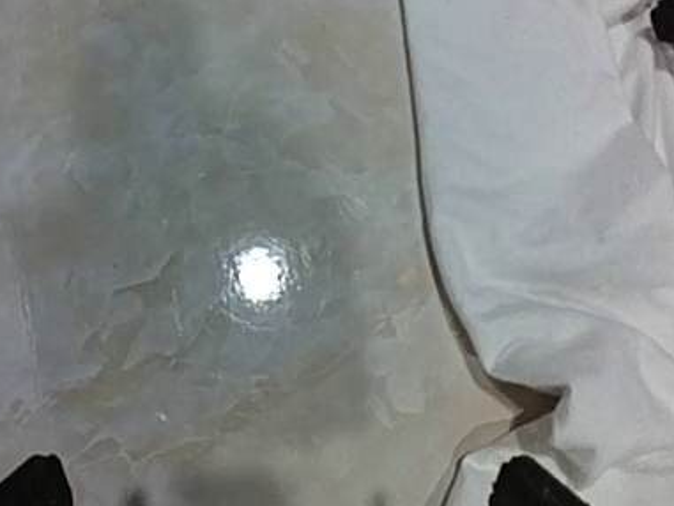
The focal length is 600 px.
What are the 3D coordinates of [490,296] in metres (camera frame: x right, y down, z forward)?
(0.059, 0.017, 0.227)

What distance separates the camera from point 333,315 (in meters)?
0.217

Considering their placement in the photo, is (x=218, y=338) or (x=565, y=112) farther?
(x=565, y=112)

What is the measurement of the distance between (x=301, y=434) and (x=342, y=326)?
0.041 metres

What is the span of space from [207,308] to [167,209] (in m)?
0.040

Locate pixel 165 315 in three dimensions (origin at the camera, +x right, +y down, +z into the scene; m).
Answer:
(-0.061, 0.023, 0.208)

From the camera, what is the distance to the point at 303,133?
0.758ft

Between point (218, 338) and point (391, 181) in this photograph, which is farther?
point (391, 181)

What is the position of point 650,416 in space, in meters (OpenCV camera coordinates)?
(0.124, 0.066, 0.212)

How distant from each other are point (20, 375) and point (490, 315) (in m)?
0.176

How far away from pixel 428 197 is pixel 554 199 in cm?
5.1

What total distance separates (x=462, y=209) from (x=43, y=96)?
0.575 feet

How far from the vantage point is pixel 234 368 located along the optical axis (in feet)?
0.683

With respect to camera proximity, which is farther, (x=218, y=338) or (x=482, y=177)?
(x=482, y=177)

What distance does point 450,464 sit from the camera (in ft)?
0.693

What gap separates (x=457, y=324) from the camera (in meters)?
0.223

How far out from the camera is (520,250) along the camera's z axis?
0.755 ft

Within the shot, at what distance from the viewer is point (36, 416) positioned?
0.633 feet

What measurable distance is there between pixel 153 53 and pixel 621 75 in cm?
21.2

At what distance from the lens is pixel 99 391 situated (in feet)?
0.652

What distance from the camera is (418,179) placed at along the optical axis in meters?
0.234
